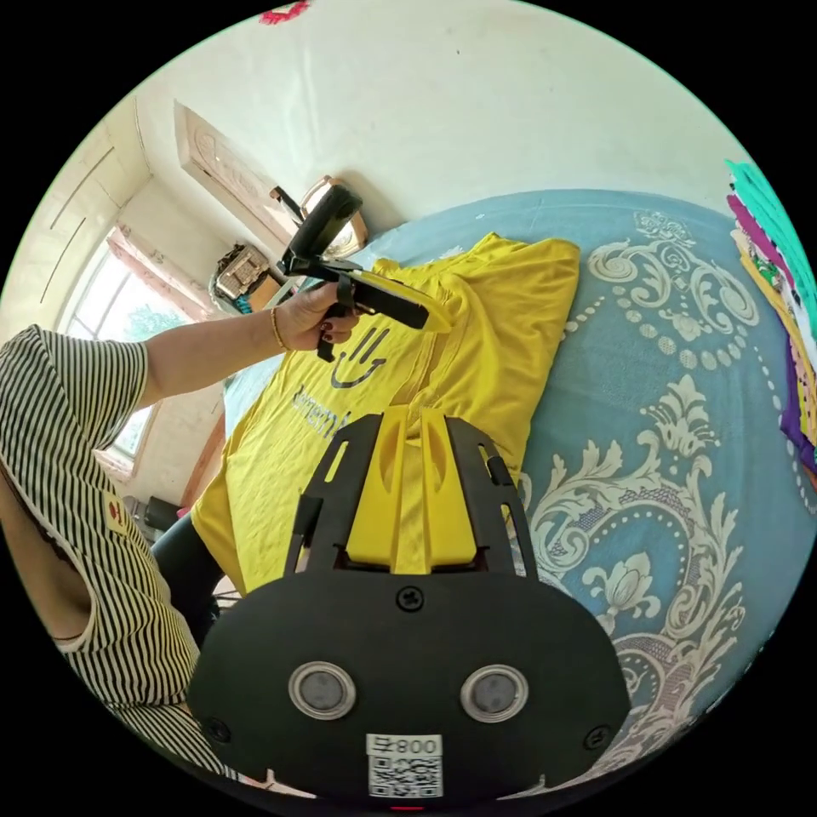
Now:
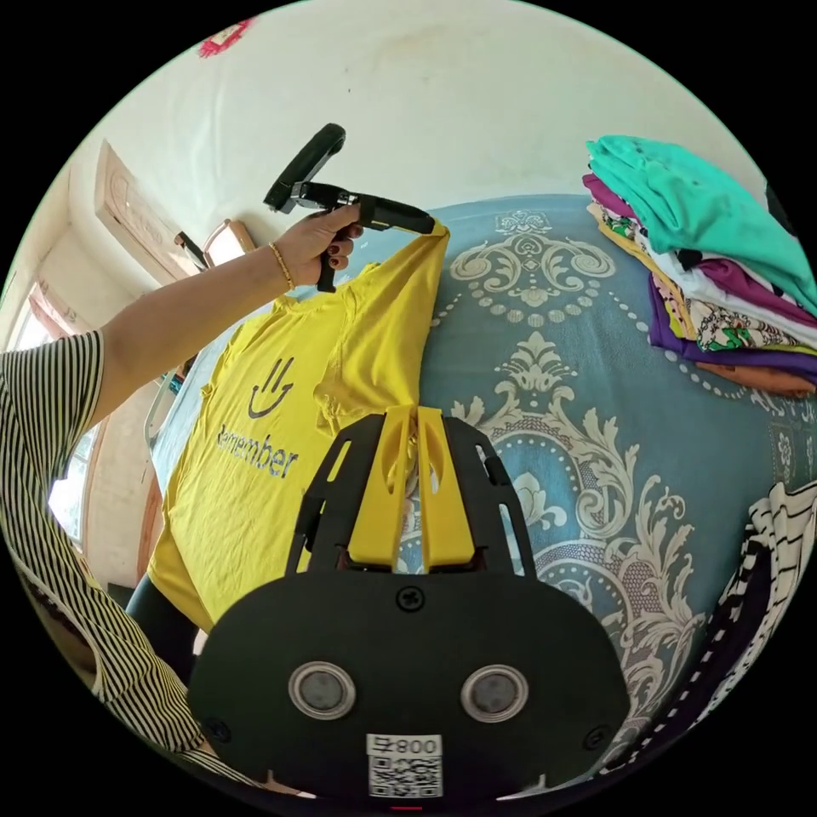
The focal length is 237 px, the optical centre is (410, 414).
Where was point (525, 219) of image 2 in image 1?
[666, 224]
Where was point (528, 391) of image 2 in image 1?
[670, 452]
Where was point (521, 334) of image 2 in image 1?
[671, 373]
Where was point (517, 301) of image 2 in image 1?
[668, 326]
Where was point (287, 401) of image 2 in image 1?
[375, 378]
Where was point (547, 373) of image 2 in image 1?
[693, 433]
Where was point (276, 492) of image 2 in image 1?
hidden
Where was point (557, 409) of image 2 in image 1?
[693, 484]
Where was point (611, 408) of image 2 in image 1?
[737, 498]
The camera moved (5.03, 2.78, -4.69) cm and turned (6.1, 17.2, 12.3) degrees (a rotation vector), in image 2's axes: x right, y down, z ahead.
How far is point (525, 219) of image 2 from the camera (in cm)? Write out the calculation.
In image 1: (666, 224)
Lens distortion: too large to triangulate
Estimated depth ≈ 36.9 cm
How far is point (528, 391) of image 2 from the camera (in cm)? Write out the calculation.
In image 1: (670, 452)
Lens distortion: too large to triangulate
Estimated depth ≈ 22.1 cm
